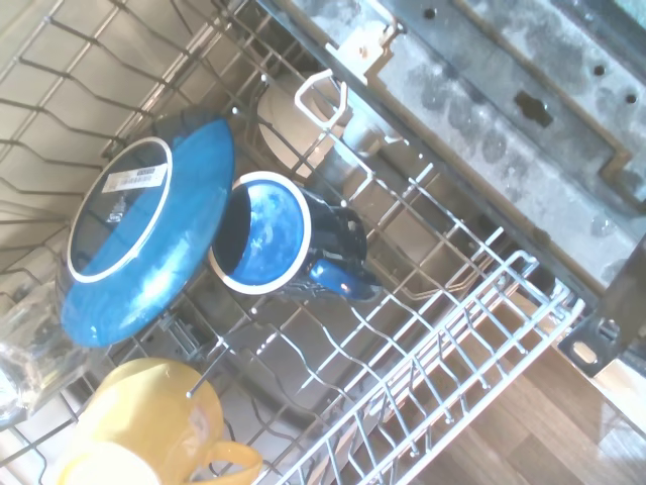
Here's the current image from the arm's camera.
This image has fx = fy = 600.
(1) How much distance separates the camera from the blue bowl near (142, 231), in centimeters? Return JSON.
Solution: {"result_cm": 42.8}
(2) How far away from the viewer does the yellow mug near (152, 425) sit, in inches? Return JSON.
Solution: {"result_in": 16.8}
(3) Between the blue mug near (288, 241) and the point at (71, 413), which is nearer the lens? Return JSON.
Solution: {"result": "blue mug near (288, 241)"}
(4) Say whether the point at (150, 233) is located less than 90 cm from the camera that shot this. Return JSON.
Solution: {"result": true}
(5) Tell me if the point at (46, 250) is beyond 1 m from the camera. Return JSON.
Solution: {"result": false}
